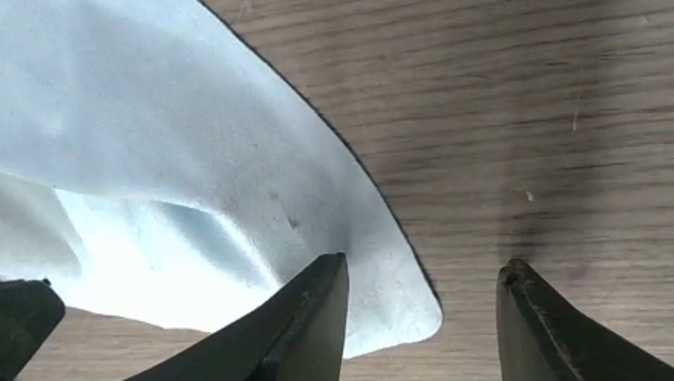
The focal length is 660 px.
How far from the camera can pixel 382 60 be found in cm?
13.1

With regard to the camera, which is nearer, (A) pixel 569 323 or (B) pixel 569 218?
(A) pixel 569 323

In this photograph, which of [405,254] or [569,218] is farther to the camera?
[405,254]

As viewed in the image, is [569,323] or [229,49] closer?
[569,323]

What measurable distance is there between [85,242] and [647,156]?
145 millimetres

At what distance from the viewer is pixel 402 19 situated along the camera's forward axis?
12.5 centimetres

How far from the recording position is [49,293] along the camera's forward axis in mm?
182

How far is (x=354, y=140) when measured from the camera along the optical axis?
0.470 ft

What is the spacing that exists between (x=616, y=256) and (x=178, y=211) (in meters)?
0.10

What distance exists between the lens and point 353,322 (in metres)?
0.17

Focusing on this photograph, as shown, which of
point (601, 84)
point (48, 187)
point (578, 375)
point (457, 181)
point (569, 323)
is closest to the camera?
point (578, 375)

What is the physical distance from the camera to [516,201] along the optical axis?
0.14m

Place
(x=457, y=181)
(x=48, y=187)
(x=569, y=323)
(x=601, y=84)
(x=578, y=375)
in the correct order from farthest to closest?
(x=48, y=187) > (x=457, y=181) > (x=601, y=84) > (x=569, y=323) > (x=578, y=375)

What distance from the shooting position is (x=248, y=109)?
147 mm

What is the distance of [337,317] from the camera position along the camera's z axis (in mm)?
135

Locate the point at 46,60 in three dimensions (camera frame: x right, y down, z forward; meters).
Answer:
(-0.064, -0.029, 0.159)

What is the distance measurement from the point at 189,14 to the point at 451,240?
74 millimetres

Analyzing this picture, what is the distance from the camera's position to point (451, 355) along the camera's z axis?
16.9cm

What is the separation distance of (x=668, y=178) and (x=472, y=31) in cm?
4.8

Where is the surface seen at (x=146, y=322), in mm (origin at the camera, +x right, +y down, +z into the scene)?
(-54, 38, 201)

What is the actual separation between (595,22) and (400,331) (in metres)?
0.09

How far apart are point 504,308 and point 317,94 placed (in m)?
0.06

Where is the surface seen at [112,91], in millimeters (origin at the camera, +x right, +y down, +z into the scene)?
(-49, -22, 156)
